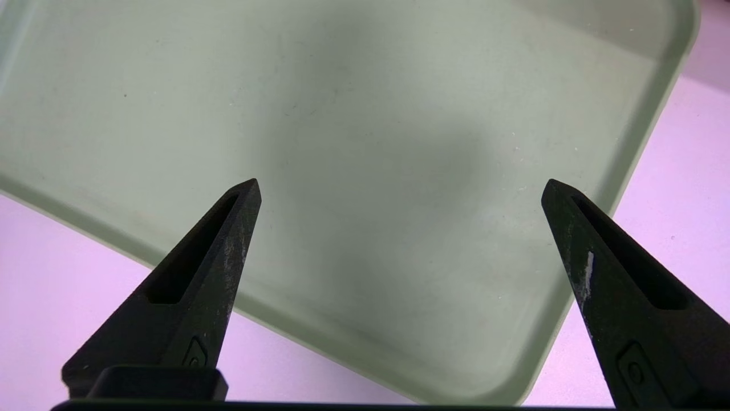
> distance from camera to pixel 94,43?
The camera is 23.6 cm from pixel 94,43.
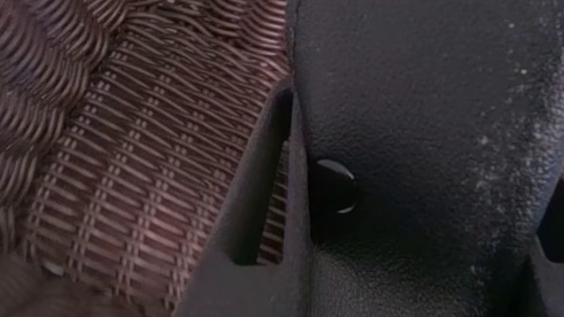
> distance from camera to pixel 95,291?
The camera is 24.4 cm from pixel 95,291.
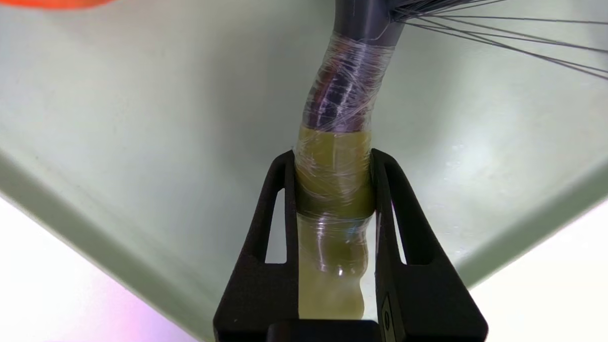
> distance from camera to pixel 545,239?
The camera is 15.5 cm from pixel 545,239.
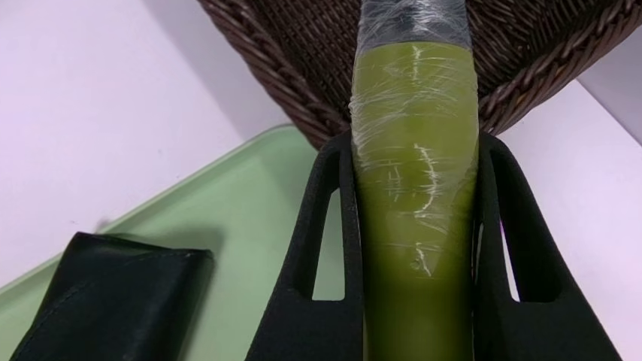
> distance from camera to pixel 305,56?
The camera is 31.8 cm from pixel 305,56.
